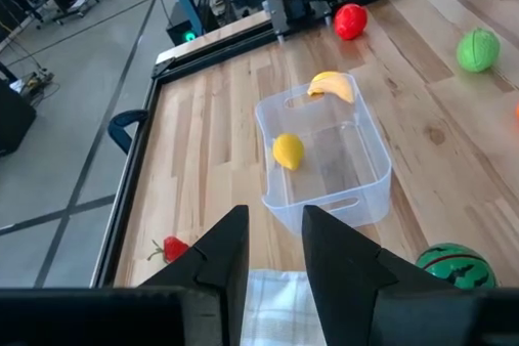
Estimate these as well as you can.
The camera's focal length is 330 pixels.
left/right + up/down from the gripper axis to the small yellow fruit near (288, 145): Right: 4.1 cm and down: 8.0 cm.
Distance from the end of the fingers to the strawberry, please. 38.0 cm.
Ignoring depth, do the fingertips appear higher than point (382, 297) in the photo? Yes.
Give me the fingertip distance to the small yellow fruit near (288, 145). 36.9 cm.
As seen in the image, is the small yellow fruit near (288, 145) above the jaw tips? Yes.
